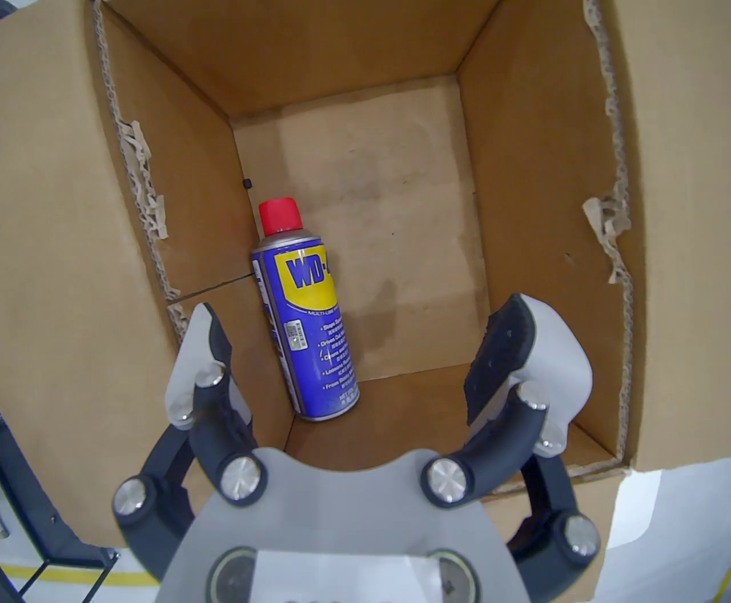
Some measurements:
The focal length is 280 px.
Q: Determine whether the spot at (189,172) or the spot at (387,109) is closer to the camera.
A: spot at (189,172)
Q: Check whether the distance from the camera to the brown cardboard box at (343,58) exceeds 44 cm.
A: Nope
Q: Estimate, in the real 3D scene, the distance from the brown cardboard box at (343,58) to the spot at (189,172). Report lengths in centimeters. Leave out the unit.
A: 14.2
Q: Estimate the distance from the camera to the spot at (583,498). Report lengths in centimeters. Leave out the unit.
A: 15.2
